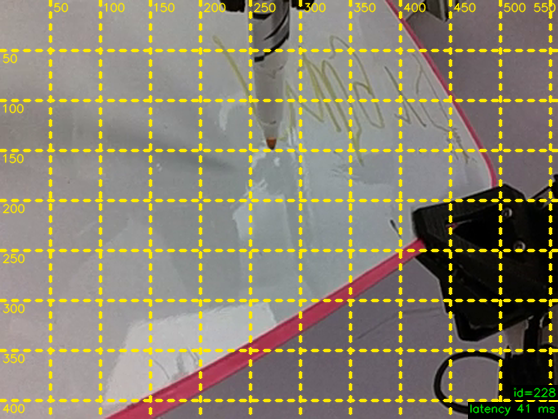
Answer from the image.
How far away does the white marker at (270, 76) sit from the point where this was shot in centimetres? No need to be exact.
11 cm
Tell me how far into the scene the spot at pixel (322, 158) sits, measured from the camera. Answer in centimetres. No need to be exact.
18 cm
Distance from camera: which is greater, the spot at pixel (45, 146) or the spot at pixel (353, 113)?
the spot at pixel (353, 113)
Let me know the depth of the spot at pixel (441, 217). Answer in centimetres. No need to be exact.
20 cm
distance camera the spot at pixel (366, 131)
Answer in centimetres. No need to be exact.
21 cm
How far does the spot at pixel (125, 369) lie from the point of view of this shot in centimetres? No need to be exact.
10 cm
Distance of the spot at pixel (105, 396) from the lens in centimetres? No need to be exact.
10 cm
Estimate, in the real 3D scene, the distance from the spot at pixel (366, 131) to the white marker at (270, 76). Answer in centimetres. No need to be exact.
11 cm
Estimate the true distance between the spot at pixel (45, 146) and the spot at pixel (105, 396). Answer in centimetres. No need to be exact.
7 cm
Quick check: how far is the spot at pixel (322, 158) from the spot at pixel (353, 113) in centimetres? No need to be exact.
4 cm
